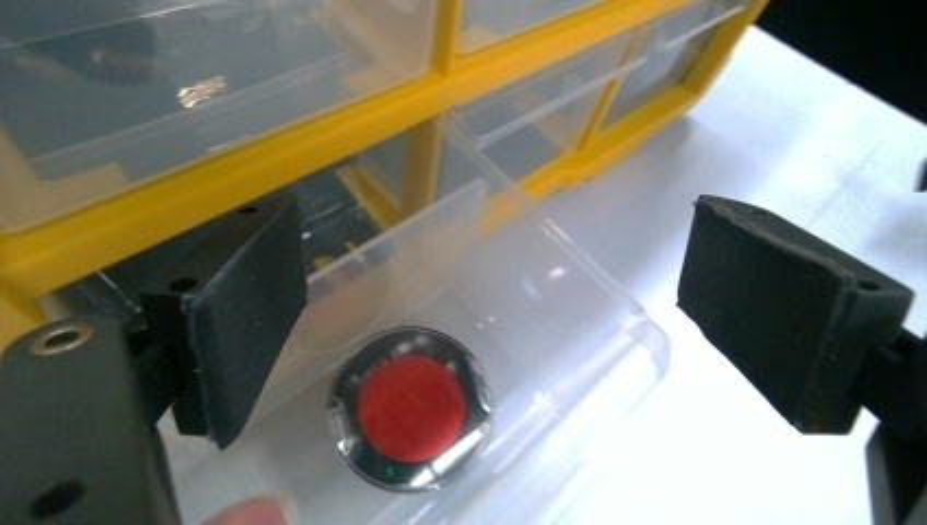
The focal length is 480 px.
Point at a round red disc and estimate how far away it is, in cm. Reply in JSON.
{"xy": [409, 403], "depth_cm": 17.3}
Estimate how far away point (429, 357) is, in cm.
18.4
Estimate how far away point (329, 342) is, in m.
0.18
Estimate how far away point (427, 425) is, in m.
0.17
